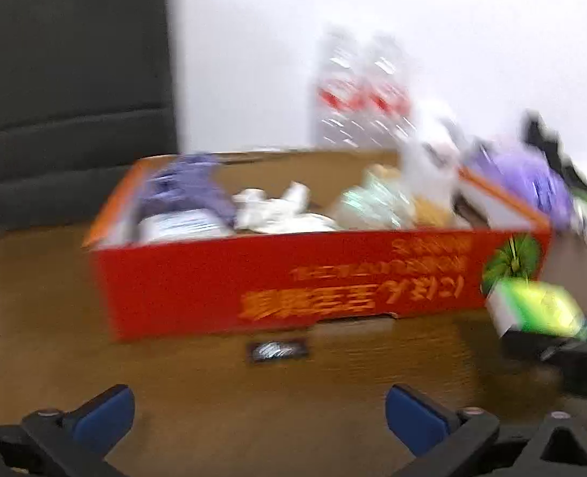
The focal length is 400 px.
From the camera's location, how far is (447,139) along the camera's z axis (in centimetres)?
32.9

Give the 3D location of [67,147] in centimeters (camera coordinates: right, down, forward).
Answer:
(-24.7, -10.9, 39.0)

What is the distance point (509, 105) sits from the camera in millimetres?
583

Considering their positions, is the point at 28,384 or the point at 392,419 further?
the point at 28,384

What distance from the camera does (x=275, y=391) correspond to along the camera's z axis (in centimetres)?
20.4

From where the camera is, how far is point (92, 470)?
60 millimetres

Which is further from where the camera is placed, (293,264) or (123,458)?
(293,264)

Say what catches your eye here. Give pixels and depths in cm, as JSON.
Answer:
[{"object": "small dark packet", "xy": [279, 352], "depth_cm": 23.0}]

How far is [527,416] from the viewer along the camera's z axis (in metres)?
0.18

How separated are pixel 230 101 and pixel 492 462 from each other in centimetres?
51.8

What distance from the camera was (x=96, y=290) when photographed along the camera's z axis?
0.953 feet

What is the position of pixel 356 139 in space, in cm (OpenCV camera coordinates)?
(8.4, -13.2, 51.9)

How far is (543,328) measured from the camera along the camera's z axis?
0.591ft

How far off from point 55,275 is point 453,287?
1.068ft

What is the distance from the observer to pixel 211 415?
0.612 ft

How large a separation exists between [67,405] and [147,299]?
0.257ft

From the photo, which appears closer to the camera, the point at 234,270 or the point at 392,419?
the point at 392,419

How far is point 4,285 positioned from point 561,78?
2.858 ft
